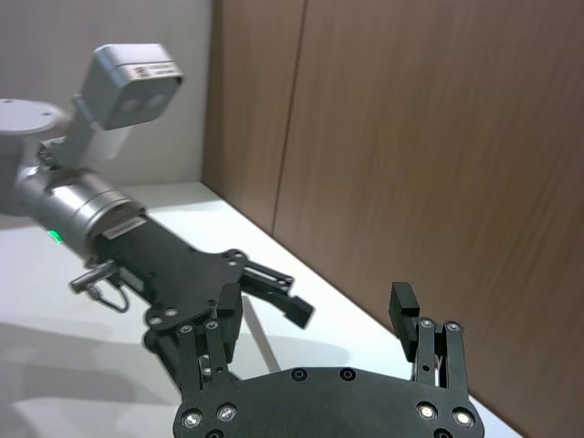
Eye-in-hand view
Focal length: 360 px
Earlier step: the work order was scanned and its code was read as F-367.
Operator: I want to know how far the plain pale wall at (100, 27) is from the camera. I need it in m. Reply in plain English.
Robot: Along the camera's viewing axis, the plain pale wall at (100, 27) is 0.70 metres out.
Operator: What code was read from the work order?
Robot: The work order code was F-367.
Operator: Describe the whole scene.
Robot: A grey and silver robot arm with a black two-fingered gripper reaches over a white surface on the left. A brown wood-grain panel fills the right side, with a pale wall at the upper left. The camera's own black gripper shows along the bottom, with nothing between its fingers.
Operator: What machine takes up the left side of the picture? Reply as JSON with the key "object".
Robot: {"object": "robot arm"}
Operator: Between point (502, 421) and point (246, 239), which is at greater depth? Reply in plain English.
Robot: In terms of distance to the camera, between point (502, 421) and point (246, 239) the larger belongs to point (246, 239).
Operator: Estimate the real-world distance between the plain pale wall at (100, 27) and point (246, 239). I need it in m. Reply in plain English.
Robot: Measured point to point, the plain pale wall at (100, 27) and point (246, 239) are 0.50 metres apart.
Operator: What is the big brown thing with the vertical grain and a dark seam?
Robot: A wood-grain panel
